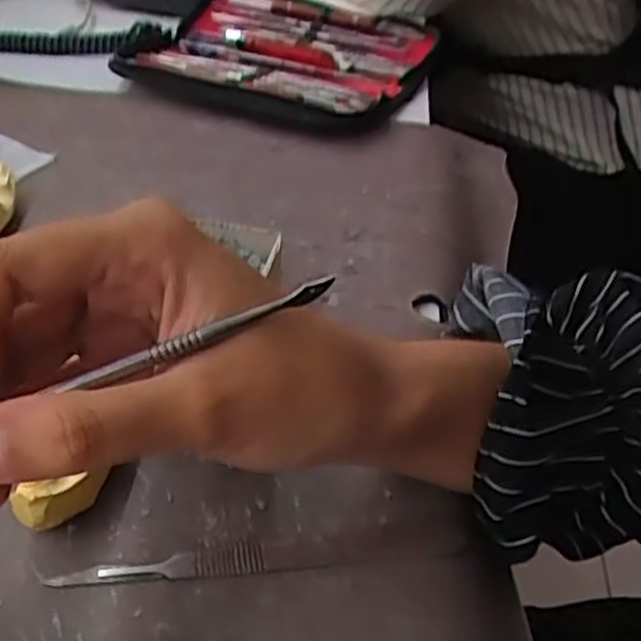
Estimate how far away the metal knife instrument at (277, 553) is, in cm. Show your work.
Opposite edges: (40, 579), (462, 535)
True size ~ 14.3 cm
Size in pixels = sqrt((462 - 40)**2 + (579 - 535)**2) = 424 px
Focal length ~ 760 px
Distance = focal length * true size / size in pixels = 760 * 14.3 / 424 = 25.6 cm
